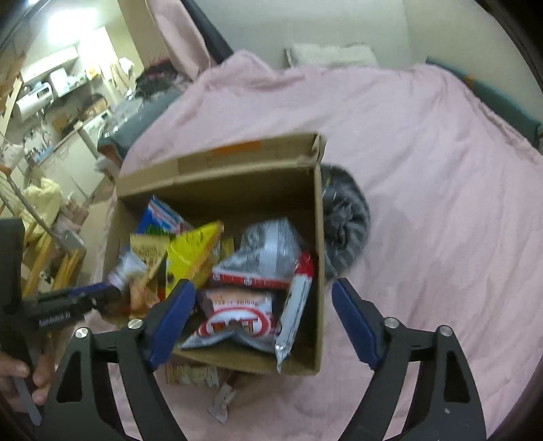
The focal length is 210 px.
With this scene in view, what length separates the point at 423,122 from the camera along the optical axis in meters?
0.406

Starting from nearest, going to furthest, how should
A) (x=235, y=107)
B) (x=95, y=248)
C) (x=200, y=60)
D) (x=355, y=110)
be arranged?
(x=355, y=110) → (x=235, y=107) → (x=200, y=60) → (x=95, y=248)

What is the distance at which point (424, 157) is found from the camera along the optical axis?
0.320 m

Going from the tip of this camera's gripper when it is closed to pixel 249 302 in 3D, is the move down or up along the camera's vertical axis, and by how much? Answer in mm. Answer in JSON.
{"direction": "down", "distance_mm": 34}

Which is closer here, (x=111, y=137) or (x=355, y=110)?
(x=111, y=137)

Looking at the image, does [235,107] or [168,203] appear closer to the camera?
[168,203]

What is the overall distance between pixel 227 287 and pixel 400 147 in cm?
43.1

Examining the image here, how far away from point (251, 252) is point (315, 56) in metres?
1.401

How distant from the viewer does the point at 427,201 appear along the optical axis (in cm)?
26.4

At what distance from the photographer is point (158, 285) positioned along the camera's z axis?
21.3 cm

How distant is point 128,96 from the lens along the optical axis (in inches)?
29.65

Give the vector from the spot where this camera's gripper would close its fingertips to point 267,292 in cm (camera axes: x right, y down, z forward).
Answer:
(0.3, 2.9, 7.1)

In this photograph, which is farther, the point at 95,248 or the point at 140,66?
the point at 140,66

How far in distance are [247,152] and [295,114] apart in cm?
33.4

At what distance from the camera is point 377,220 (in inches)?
11.12

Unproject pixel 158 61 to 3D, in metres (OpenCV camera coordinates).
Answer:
(-0.554, -0.871, 0.742)

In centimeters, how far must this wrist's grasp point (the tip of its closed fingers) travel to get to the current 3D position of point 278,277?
6.4

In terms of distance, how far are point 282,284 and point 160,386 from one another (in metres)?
0.231

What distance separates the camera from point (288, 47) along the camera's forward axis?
102.0 centimetres

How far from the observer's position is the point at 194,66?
75.0 centimetres

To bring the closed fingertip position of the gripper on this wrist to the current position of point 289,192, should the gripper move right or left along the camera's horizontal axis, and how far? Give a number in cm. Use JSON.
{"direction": "right", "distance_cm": 2.8}

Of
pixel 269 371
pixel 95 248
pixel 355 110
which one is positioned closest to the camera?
pixel 269 371

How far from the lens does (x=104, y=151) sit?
1.375 ft

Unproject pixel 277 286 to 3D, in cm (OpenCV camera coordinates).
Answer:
(1.4, 5.7, 19.0)

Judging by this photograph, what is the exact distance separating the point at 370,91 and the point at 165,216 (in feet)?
2.614

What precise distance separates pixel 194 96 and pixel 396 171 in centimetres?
67.1

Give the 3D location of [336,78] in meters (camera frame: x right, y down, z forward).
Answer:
(0.304, -0.611, 0.669)
